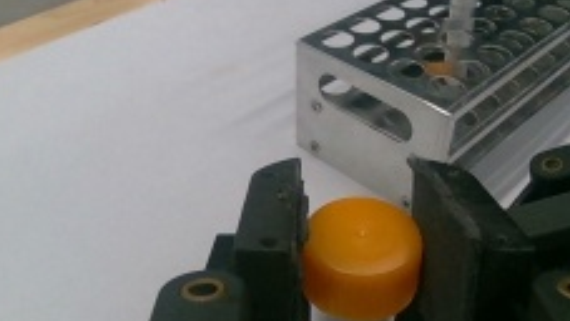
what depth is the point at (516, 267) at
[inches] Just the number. 2.9
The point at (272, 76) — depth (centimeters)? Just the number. 41.6
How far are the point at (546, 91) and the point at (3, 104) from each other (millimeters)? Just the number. 364
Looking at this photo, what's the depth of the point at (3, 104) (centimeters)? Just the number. 39.3
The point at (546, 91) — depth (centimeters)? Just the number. 33.5
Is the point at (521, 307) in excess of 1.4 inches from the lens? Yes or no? Yes.
